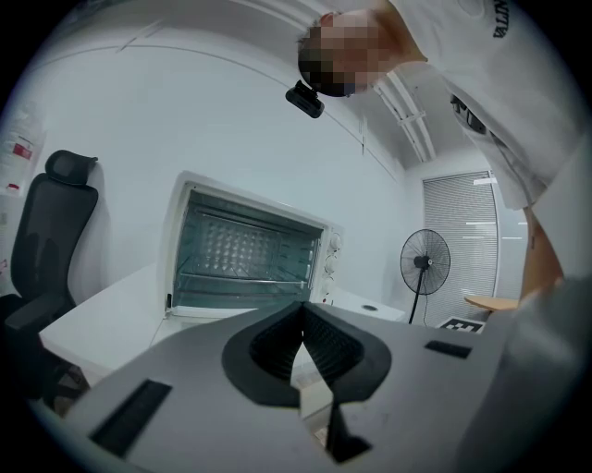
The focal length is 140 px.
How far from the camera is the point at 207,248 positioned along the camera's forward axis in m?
0.414

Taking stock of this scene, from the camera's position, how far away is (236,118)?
622mm

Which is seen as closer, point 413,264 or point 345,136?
point 345,136

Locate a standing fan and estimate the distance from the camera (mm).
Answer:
(424,263), 1260 mm

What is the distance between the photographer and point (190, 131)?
505mm

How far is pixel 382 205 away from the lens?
145.1 centimetres

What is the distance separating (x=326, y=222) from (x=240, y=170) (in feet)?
1.878

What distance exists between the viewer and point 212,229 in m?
0.422

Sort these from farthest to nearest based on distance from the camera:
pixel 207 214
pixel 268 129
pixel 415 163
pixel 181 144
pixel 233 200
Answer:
pixel 415 163 → pixel 268 129 → pixel 181 144 → pixel 207 214 → pixel 233 200

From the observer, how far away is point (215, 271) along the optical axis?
424 mm

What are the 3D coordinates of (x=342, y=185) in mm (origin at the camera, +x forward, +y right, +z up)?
(1076, 371, 414)

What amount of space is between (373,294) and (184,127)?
2.092 metres

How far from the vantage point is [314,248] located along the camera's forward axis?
1.258 ft

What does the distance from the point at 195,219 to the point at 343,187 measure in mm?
1061

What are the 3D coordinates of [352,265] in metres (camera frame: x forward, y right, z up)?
(1.158, 0.486, -0.264)

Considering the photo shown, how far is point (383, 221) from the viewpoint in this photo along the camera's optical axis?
146.6 centimetres

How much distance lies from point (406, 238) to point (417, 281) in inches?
29.27

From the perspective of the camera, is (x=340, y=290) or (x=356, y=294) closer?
(x=340, y=290)
